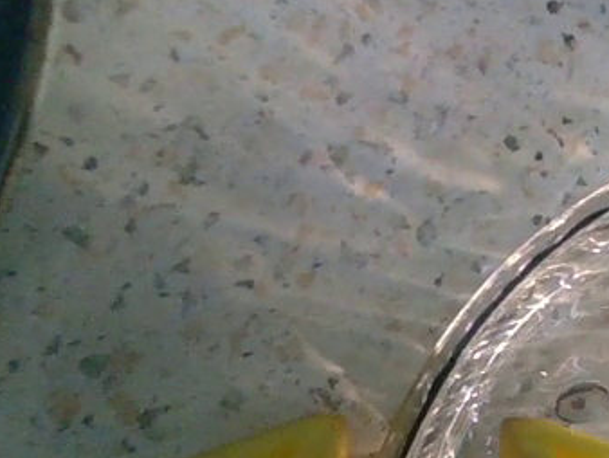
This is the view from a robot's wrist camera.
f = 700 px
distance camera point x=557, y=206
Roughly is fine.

Its depth is about 10 centimetres.

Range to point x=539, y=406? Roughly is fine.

Point x=539, y=406 sits about 10 centimetres away.

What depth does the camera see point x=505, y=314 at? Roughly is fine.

10 centimetres or so.

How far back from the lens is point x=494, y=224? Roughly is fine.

10 centimetres, roughly.

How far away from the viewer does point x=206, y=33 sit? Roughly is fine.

Somewhere near 9 centimetres.

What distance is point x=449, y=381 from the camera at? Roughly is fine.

Approximately 10 centimetres.

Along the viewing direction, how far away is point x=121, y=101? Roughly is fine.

Maybe 9 centimetres.

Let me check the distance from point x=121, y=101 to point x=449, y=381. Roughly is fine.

Roughly 6 centimetres.

